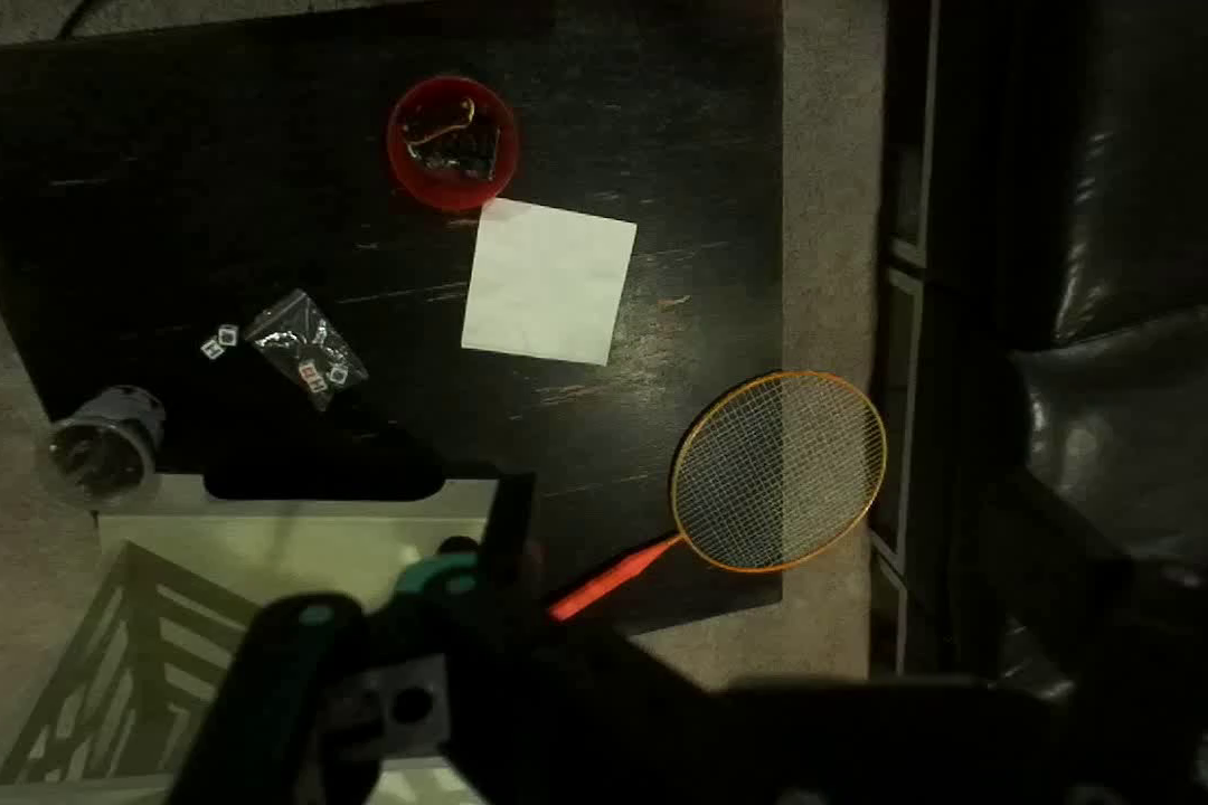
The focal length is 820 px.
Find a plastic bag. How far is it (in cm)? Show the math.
Position in the image: (305, 348)
Edges: (268, 309), (338, 392)
Size in the image = √((338 - 268)² + (392 - 309)²) = 109 px
Real size ≈ 11.0 cm
Distance from the camera = focal length × real size / size in the image = 820 × 11.0 / 109 = 82.8 cm
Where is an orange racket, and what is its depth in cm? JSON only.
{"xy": [615, 580], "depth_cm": 103.8}
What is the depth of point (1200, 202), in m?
1.023
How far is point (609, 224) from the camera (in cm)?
87.5
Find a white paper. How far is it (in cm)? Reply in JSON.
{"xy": [547, 282], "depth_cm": 88.9}
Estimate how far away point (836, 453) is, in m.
1.074
